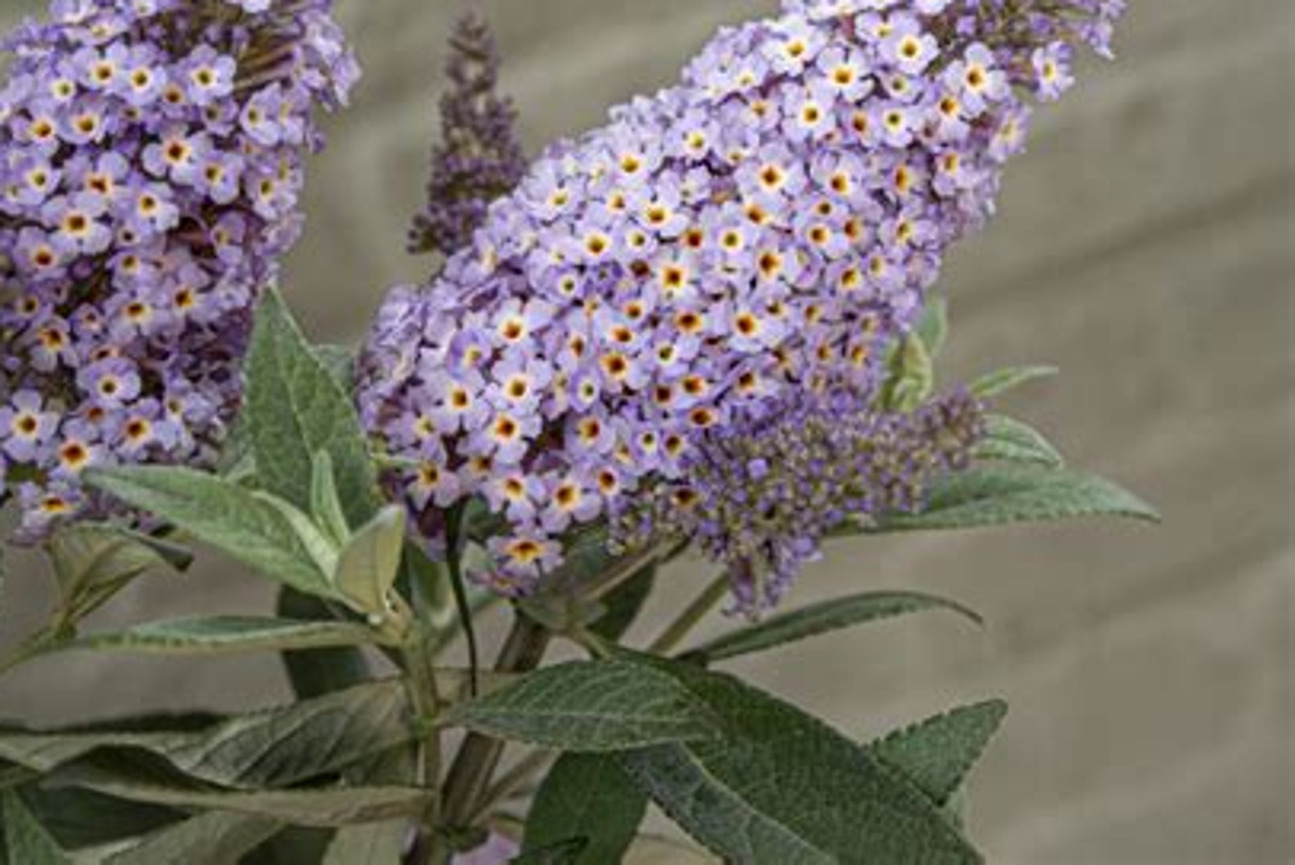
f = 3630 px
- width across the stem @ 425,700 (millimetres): 5
